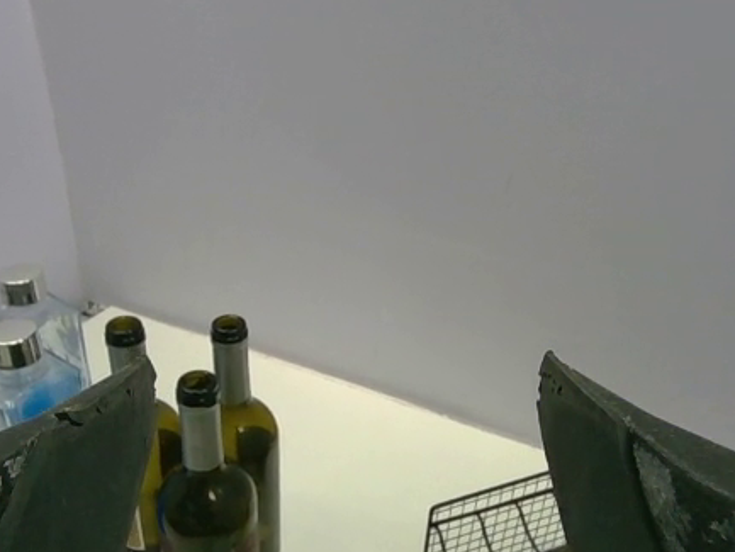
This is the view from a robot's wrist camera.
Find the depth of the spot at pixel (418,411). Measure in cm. 88 centimetres.
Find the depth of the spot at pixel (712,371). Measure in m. 0.70 metres.
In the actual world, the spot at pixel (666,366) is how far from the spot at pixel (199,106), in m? 0.64 metres.
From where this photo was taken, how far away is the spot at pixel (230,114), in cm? 83 centimetres.
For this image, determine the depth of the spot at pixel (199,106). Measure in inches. 33 inches.
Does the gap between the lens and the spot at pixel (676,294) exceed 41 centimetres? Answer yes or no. Yes.
